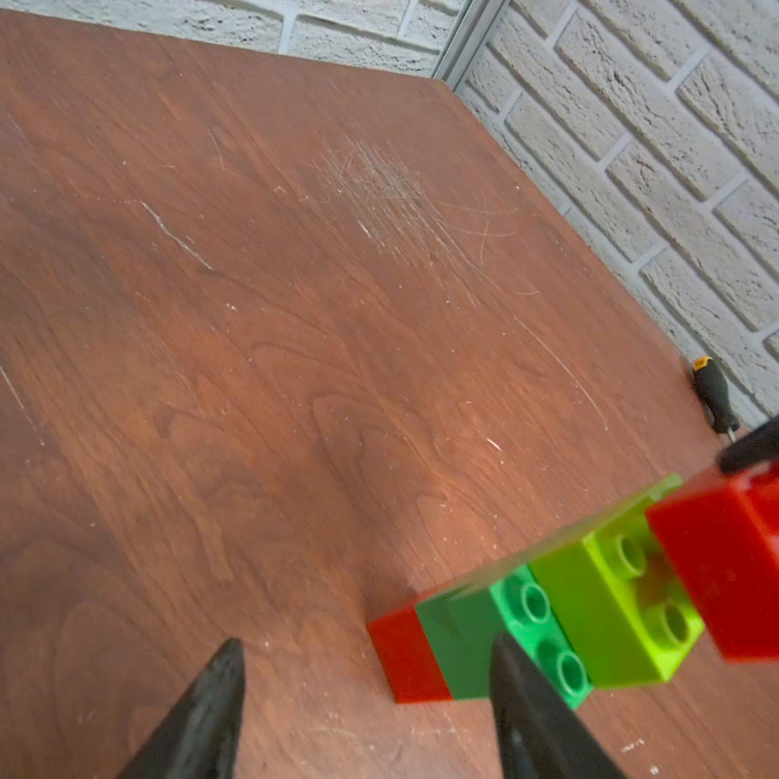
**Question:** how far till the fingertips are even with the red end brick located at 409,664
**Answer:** Roughly 43 millimeters ahead of the tips.

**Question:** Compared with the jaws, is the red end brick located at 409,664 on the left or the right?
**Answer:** The red end brick located at 409,664? right.

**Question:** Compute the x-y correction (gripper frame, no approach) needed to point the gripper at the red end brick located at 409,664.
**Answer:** It's 14 millimeters to the right and 69 millimeters down.

